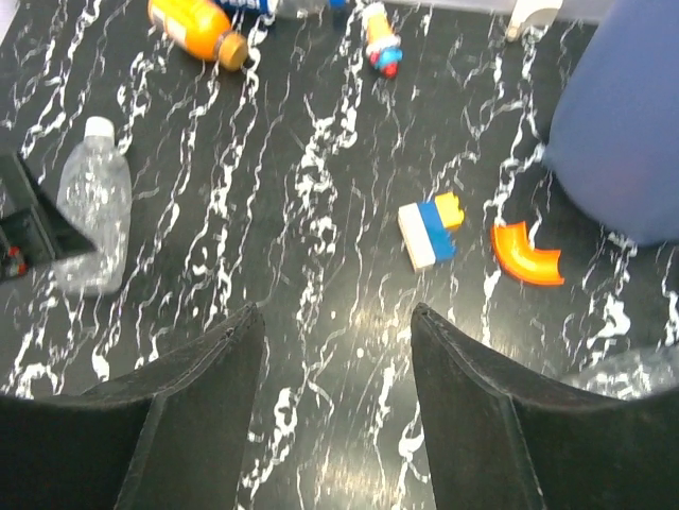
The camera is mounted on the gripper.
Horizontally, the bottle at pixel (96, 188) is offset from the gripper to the left.
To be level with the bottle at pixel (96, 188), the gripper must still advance 288 millimeters.
